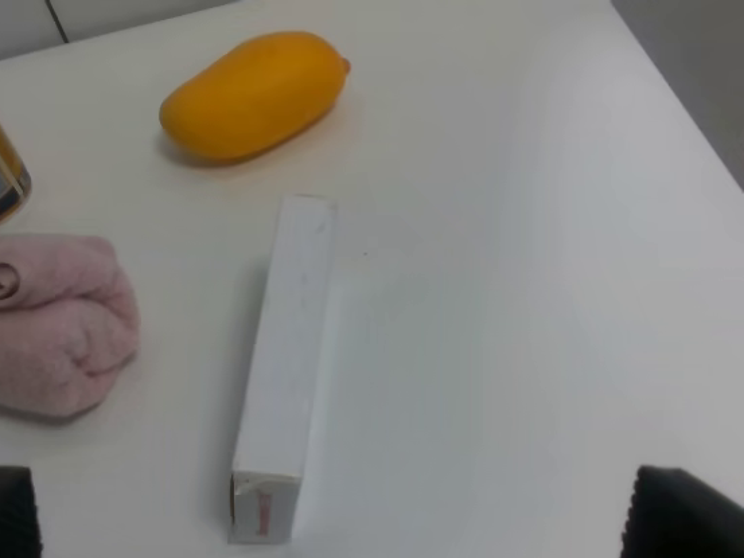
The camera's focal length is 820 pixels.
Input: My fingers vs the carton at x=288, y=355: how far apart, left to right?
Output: left by 0.8 cm
